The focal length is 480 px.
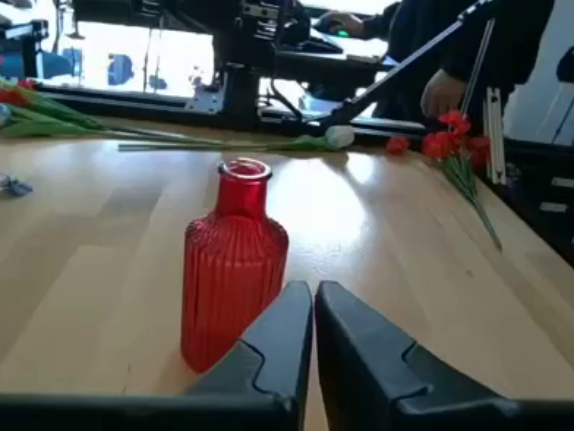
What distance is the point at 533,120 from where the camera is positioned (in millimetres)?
3323

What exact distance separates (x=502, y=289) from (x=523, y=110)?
3.309m

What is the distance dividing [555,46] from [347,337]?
368.6cm

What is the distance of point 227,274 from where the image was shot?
256 mm

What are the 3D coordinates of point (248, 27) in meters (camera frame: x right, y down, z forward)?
(-0.044, -0.212, 0.533)

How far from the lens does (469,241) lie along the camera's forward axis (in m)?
0.510

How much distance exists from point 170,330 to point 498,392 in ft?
0.731

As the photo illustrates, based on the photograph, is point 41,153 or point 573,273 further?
point 41,153

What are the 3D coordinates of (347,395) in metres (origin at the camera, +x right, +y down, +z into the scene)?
(0.010, 0.030, 0.078)

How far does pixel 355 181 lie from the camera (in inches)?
24.23

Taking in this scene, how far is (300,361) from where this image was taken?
68mm

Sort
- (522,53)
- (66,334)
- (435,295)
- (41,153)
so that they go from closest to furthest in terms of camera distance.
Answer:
1. (66,334)
2. (435,295)
3. (41,153)
4. (522,53)

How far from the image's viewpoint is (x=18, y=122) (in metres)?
0.600

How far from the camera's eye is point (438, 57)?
0.734 metres

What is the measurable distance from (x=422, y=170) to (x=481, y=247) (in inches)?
8.43

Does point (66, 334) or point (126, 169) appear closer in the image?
point (66, 334)

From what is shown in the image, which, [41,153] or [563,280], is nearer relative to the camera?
[563,280]

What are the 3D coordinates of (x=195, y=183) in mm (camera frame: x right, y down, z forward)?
(-105, -36, 537)

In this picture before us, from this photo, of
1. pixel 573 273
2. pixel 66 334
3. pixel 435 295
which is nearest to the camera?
pixel 66 334

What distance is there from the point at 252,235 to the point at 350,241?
230 mm

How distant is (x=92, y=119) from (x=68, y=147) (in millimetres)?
109

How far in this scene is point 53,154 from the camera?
55.1 centimetres

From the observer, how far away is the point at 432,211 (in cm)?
56.4
